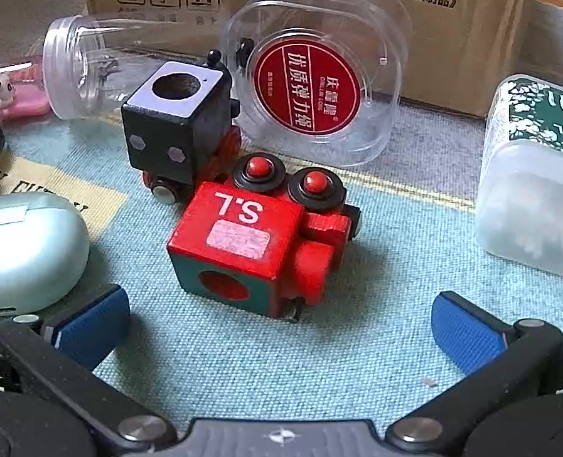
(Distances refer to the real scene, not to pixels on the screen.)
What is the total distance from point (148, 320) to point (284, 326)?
0.04 metres

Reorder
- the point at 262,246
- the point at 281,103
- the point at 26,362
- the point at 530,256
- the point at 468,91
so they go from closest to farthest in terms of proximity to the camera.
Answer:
1. the point at 26,362
2. the point at 262,246
3. the point at 530,256
4. the point at 281,103
5. the point at 468,91

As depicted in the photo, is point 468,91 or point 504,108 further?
point 468,91

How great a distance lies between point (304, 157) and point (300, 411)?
0.366 feet

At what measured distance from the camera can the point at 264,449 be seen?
56 millimetres

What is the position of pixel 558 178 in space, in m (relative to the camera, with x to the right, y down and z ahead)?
(0.095, -0.015, 0.139)

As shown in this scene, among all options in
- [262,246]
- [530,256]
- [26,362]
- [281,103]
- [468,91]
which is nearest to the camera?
[26,362]

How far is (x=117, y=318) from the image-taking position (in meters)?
0.13

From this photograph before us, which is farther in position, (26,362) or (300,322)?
(300,322)

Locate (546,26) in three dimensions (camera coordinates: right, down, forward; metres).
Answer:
(0.225, -0.165, 0.321)

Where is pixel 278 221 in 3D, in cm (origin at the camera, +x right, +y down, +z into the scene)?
(-0.1, -0.2, 14.1)

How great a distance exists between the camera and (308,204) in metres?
0.15

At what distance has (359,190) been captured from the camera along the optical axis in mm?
191

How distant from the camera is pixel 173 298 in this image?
0.510 ft

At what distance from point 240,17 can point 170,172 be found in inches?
3.01

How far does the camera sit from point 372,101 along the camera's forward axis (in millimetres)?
175

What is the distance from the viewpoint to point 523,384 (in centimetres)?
7.1

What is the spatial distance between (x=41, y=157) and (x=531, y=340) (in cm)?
20.9

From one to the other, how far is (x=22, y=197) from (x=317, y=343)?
119mm

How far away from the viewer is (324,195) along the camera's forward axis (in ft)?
0.49

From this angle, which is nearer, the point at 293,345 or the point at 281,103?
the point at 293,345

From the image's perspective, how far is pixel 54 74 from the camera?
0.18 metres

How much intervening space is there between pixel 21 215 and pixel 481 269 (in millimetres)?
169
